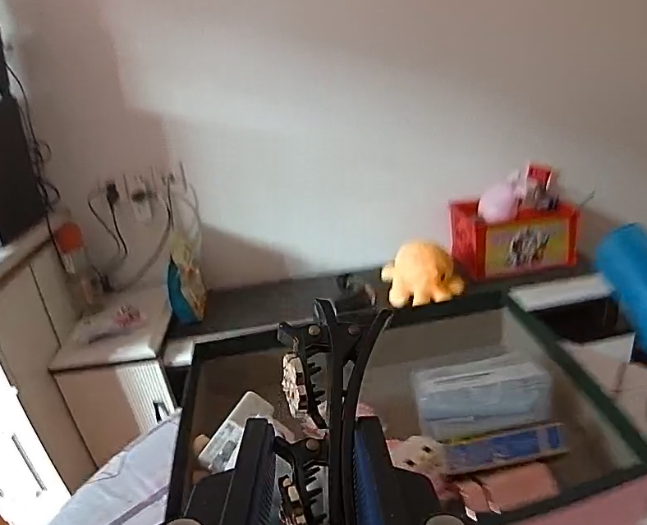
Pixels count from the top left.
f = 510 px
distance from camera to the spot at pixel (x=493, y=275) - 1.3 m
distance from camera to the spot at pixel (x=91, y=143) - 1.3 m
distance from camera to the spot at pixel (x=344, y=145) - 1.4 m
